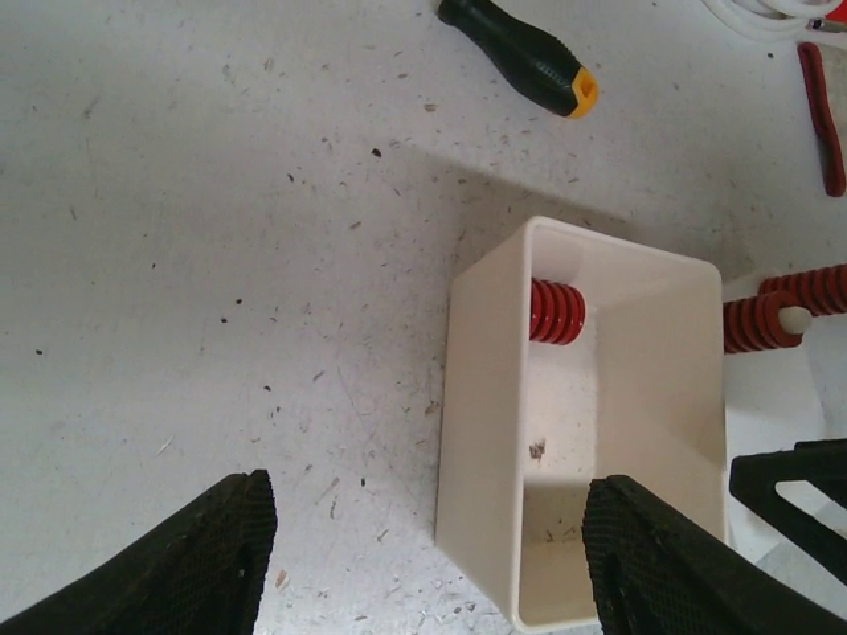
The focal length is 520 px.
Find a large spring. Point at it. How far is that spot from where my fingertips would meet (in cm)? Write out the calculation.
Where the fingertips would meet: at (435, 505), depth ≈ 9.5 cm
Large spring: at (762, 323), depth ≈ 25.8 cm
Ahead = object depth - fingertip depth = 25.8 - 9.5 = 16.3 cm
Right of the fingertips ≈ 16.6 cm
Down from the fingertips ≈ -3.4 cm
Total distance = sqrt(ahead^2 + right^2 + down^2) = sqrt(16.3^2 + 16.6^2 + (-3.4)^2) = 23.5 cm
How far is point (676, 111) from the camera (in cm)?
34.8
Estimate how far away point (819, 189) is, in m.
0.414
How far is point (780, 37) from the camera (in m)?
0.416
